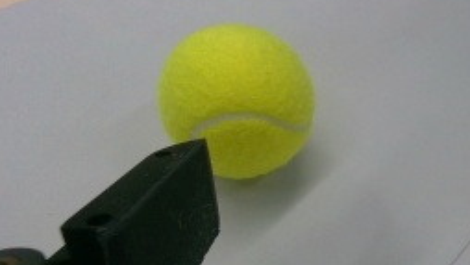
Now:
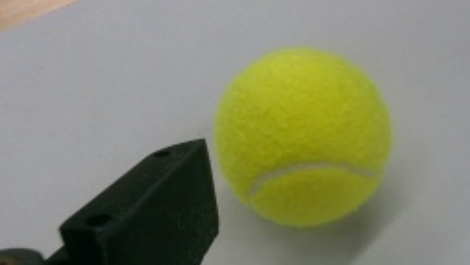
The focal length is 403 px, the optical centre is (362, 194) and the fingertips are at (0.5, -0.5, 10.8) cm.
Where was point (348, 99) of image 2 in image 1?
[269, 62]
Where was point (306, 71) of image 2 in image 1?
[232, 38]
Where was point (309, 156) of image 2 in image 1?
[235, 108]
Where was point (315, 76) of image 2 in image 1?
[240, 43]
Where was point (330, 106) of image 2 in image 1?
[252, 67]
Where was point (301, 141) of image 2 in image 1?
[227, 94]
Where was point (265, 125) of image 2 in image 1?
[197, 82]
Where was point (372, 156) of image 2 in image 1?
[293, 111]
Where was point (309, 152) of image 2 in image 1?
[235, 104]
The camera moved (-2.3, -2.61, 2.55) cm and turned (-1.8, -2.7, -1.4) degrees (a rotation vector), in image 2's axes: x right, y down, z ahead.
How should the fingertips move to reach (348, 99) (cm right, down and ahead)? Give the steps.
Same point in image 1: (269, 62)
Lens distortion: small
Without the rotation = (269, 62) rotated by (1.8, 2.7, 1.4) degrees = (291, 47)
Disparity in x = 291 - 348 = -57 px
Pixels from centre = 291 - 362 = -71 px
Depth = (focal length × move right - pixels from centre × move ahead) / disparity = (403 × (-2.3) - (-71) × 2.55) / (-57) = (-926.9 - (-181.05)) / (-57) = -745.85 / (-57) = 13.1 cm
Right of the camera = (x - centre x) × depth / focal length = (348 - 362) × 13.1 / 403 = -0.5 cm
Down from the camera = (y - centre y) × depth / focal length = (99 - 194) × 13.1 / 403 = -3.1 cm
Offset = (right, down, depth) - fingertips = (-0.5, -3.1, 13.1) - (0.5, -0.5, 10.8) = (-1.0, -2.6, 2.3) cm
Between the fingers? no
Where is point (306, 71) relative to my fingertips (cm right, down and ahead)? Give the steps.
Same point in image 1: (232, 38)
Lens distortion: small
Without the rotation = (232, 38) rotated by (1.8, 2.7, 1.4) degrees = (255, 23)
Disparity in x = 255 - 306 = -51 px
Pixels from centre = 255 - 362 = -107 px
Depth = (focal length × move right - pixels from centre × move ahead) / disparity = (403 × (-2.3) - (-107) × 2.55) / (-51) = (-926.9 - (-272.85)) / (-51) = -654.05 / (-51) = 12.8 cm
Right of the camera = (x - centre x) × depth / focal length = (306 - 362) × 12.8 / 403 = -1.8 cm
Down from the camera = (y - centre y) × depth / focal length = (71 - 194) × 12.8 / 403 = -3.9 cm
Offset = (right, down, depth) - fingertips = (-1.8, -3.9, 12.8) - (0.5, -0.5, 10.8) = (-2.3, -3.4, 2.0) cm
Between the fingers? no
